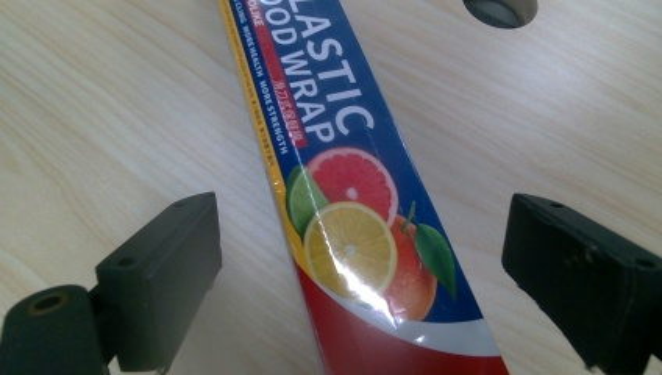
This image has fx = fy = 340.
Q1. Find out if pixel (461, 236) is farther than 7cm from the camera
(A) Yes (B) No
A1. (A)

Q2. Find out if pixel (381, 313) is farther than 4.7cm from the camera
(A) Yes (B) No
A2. (A)

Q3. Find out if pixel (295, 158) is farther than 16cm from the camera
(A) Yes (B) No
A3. (B)

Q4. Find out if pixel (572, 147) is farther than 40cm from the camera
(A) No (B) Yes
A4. (A)

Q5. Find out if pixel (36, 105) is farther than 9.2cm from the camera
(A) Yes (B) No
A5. (A)

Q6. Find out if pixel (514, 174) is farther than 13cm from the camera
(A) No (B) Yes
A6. (B)

